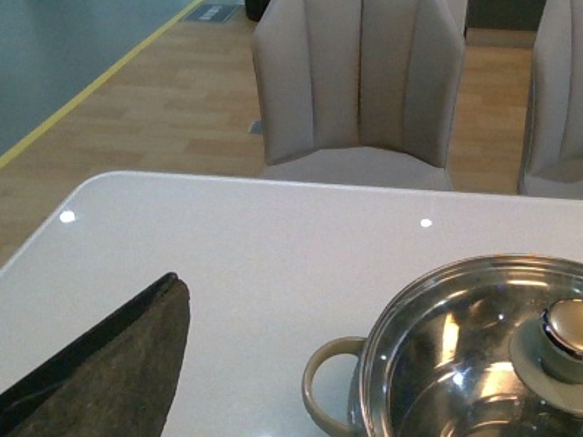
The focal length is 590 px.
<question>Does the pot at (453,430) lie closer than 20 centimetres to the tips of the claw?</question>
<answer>Nope.</answer>
